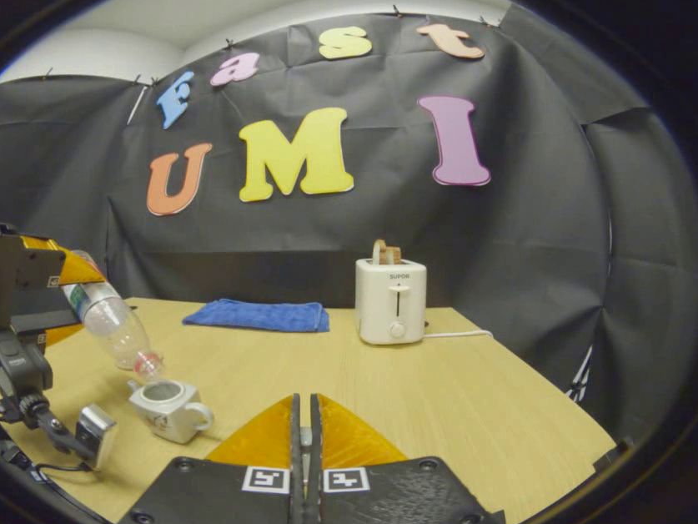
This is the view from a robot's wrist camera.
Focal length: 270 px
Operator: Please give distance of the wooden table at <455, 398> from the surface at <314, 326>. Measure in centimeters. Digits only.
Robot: 35.4
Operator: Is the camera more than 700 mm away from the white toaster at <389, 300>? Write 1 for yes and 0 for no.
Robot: 0
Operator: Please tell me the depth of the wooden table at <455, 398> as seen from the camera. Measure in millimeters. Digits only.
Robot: 278
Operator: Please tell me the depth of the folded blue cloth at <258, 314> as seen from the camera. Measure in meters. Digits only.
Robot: 0.600
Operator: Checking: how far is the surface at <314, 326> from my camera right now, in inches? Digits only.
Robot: 21.9
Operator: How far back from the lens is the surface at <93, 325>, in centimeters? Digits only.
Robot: 15.7
